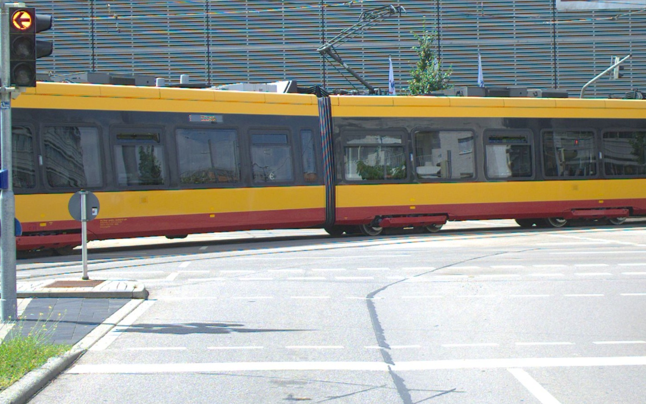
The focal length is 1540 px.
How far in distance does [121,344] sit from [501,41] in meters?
58.7

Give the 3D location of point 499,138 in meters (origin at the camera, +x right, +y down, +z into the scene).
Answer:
(4.37, -1.55, 38.11)

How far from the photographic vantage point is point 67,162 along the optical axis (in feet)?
95.8

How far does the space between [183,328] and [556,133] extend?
25.0m

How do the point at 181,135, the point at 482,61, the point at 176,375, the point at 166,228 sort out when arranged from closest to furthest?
the point at 176,375 → the point at 166,228 → the point at 181,135 → the point at 482,61

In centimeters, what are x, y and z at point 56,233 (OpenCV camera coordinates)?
(-504, 58, 2918)

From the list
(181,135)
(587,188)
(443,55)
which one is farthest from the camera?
(443,55)

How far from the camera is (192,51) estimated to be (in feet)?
235

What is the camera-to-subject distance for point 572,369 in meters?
12.4

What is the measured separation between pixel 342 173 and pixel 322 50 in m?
36.3

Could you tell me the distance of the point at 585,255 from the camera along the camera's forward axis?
2691cm

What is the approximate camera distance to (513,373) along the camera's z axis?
12070 millimetres

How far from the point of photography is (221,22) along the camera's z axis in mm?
71645

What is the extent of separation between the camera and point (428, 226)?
3688 centimetres

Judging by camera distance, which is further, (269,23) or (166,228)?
(269,23)

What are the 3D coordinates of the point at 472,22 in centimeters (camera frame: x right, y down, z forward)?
(691, -828, 7122)

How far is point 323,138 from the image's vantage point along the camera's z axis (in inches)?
1398

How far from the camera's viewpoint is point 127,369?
12240mm

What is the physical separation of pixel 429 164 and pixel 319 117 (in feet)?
11.3

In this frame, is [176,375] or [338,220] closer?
[176,375]

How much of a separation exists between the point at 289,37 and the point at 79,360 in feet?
197

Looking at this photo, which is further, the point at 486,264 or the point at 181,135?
the point at 181,135

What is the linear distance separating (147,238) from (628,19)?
147 feet
